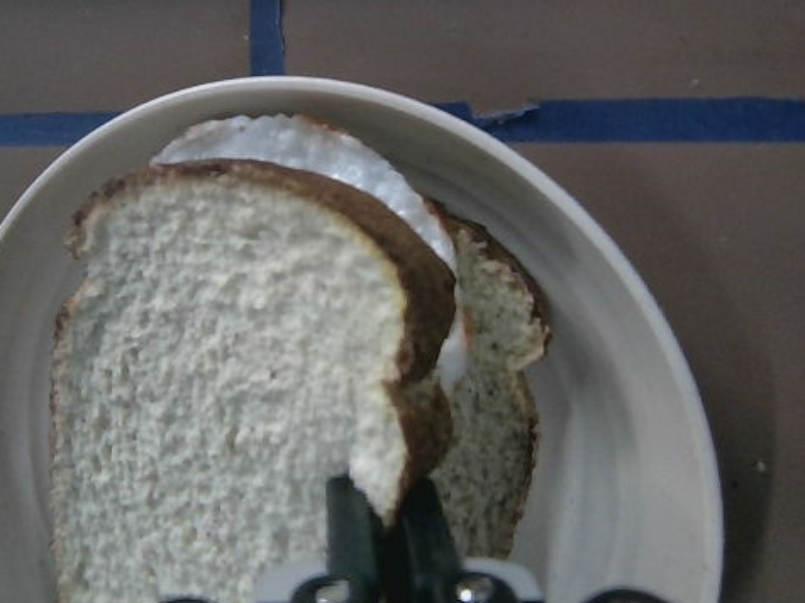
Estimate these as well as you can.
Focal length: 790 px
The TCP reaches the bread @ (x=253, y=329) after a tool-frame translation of 2.6 cm left, 4.1 cm up and 0.2 cm forward.
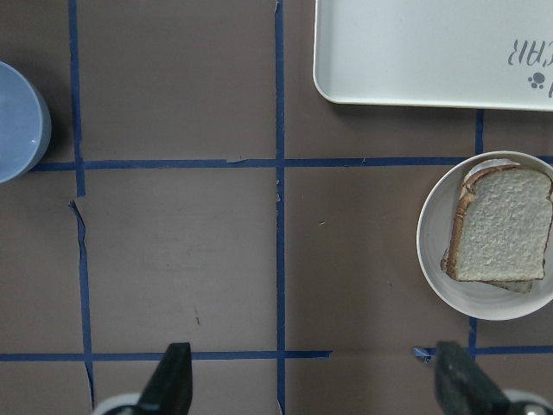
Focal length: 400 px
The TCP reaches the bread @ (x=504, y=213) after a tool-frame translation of 23.5 cm right, 2.0 cm up and 28.9 cm forward.
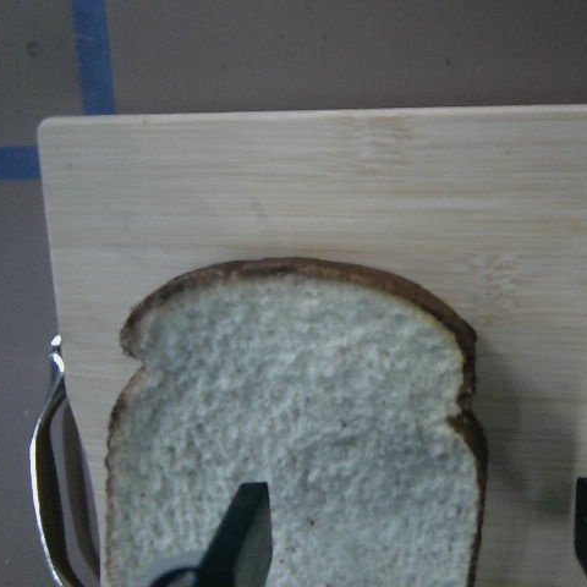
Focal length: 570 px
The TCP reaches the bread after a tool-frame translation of 2.7 cm left, 3.8 cm up and 1.4 cm back.
